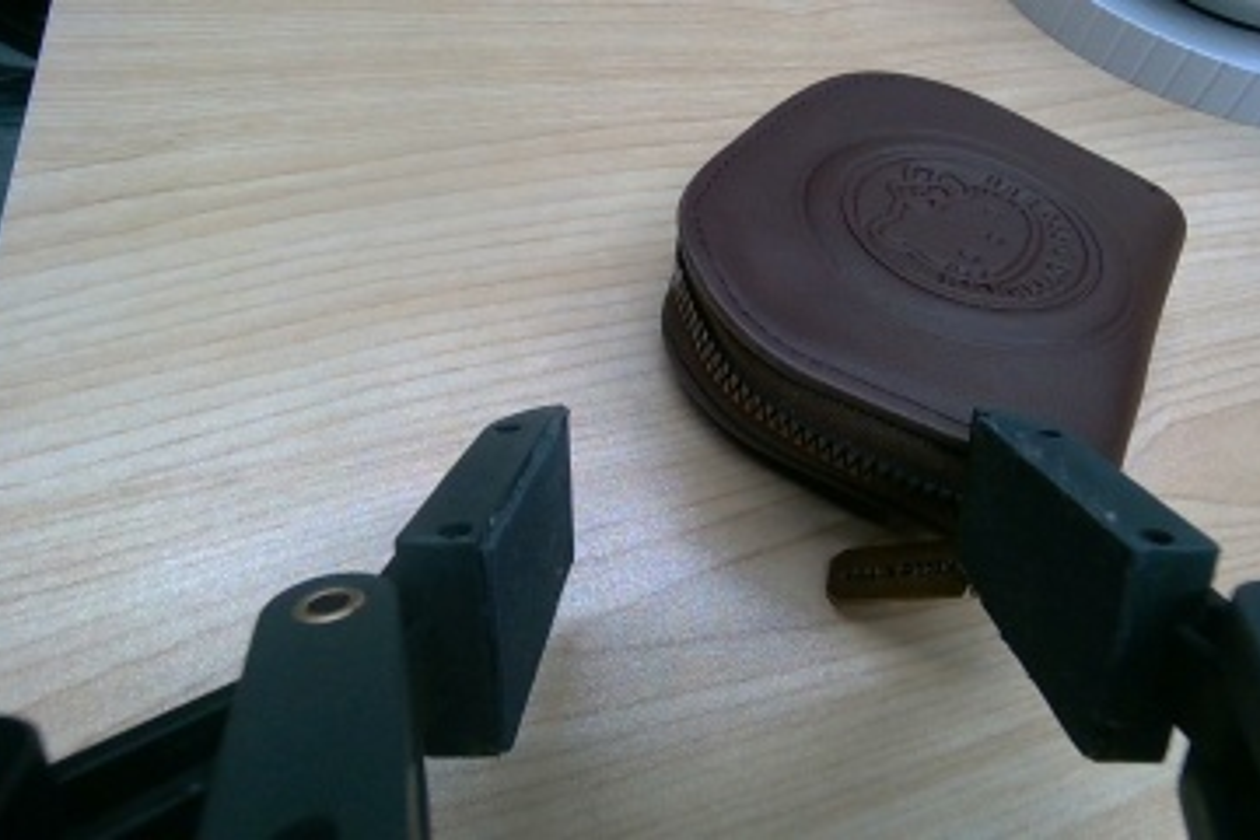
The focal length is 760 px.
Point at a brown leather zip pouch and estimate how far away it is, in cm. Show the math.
Pixel: (925, 257)
Edge pixels: (680, 229), (1146, 369)
Apparent size = √((1146 - 680)² + (369 - 229)²) = 487 px
True size ≈ 8.4 cm
Depth = focal length × true size / apparent size = 760 × 8.4 / 487 = 13.1 cm
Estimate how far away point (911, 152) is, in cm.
15.4
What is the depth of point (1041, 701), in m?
0.122
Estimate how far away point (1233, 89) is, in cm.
23.5
